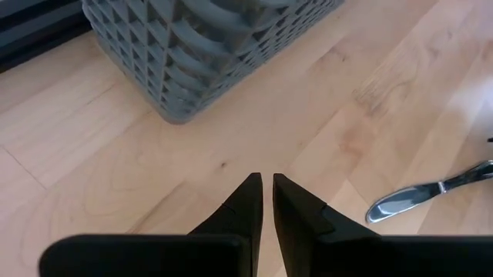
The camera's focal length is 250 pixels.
Question: Pushing the handle at (480, 173) from its right side in the image, would it travel toward the edge or the middle of the photo?
Answer: the middle

Question: Counting pixel columns from the left edge, does the knife at (410, 196) come before the middle column?
Answer: no

Question: If the gripper closed right now aiming at the handle at (480, 173), on which side of the handle at (480, 173), from the camera's view, would the gripper close, left or right?
Answer: left

Question: If the gripper closed right now aiming at the knife at (410, 196), on which side of the gripper, from the camera's view, would the knife at (410, 196) be left behind, right or left?
Answer: right

